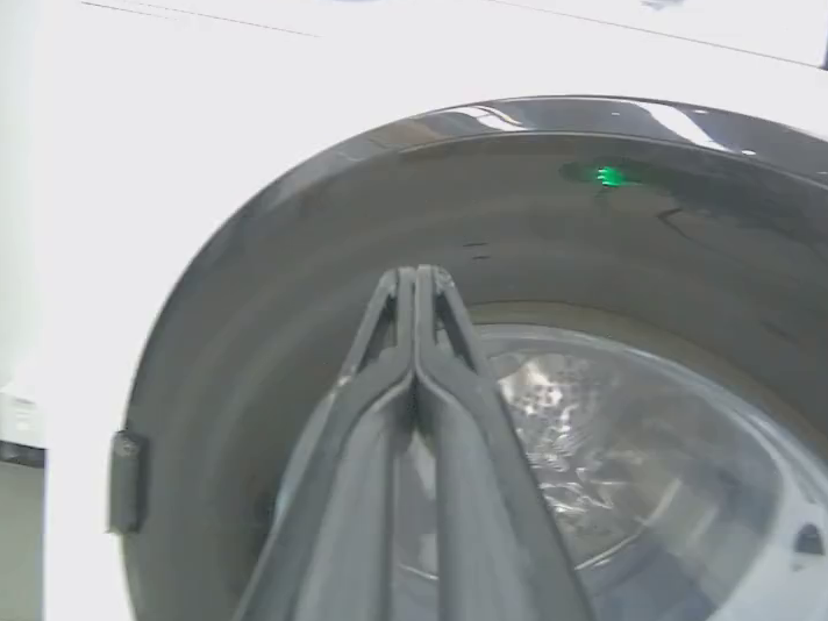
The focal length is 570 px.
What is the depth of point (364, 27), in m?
0.284
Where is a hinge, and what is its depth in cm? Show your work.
Location: (127, 479)
Edge pixels: (123, 534), (128, 433)
Size in pixels = sqrt((128 - 123)^2 + (534 - 433)^2) = 101 px
Physical size ≈ 6.0 cm
Depth = focal length * physical size / size in pixels = 570 * 6.0 / 101 = 33.9 cm
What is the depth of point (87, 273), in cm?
32.8
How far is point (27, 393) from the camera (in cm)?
95.3
